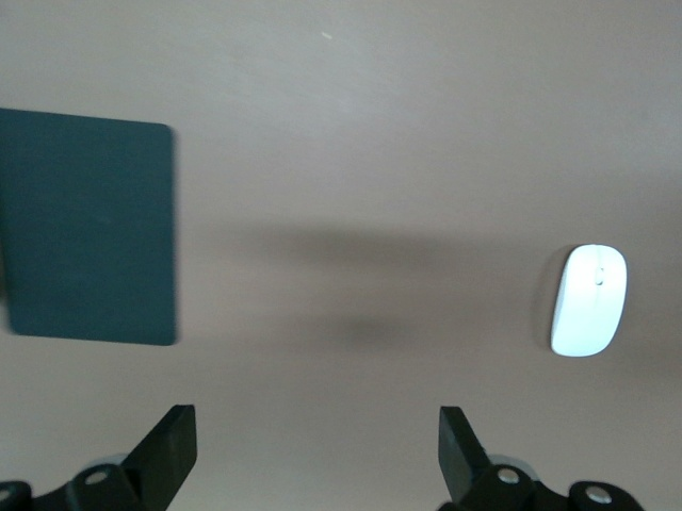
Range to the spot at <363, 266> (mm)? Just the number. 387
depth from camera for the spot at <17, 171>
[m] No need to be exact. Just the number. 0.36
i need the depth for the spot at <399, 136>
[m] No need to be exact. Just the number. 0.36
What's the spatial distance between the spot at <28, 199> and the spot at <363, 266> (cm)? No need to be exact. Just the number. 30
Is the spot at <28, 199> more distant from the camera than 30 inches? no
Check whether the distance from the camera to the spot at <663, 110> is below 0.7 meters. yes
